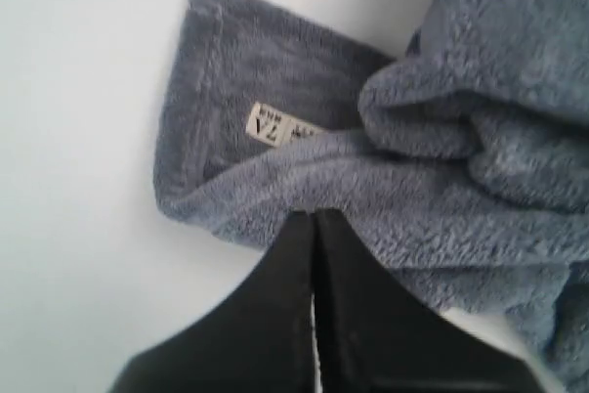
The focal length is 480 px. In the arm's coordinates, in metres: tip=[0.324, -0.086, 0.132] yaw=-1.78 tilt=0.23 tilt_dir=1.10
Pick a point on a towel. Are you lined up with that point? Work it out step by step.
Towel: pixel (467, 153)
Spot straight below the gripper: (366, 138)
Gap right in the picture ≈ 0.043 m
Gap up in the picture ≈ 0.000 m
Picture right, in the arm's axes = (cos(yaw), sin(yaw)) = (cos(-1.78), sin(-1.78)) = (-0.208, -0.978)
Picture up, in the arm's axes = (-sin(yaw), cos(yaw)) = (0.978, -0.208)
Move = gap right × picture right + gap up × picture up = 0.043 × (-0.208, -0.978) + 0.000 × (0.978, -0.208) = (-0.009, -0.042) m
Target = tip + move = (0.324, -0.086) + (-0.009, -0.042) = (0.315, -0.128) m
Distance to move = √((-0.009)² + (-0.042)²) = 0.043 m
Lined up (within 0.02 m)? 0.043 ≥ 0.02, so no
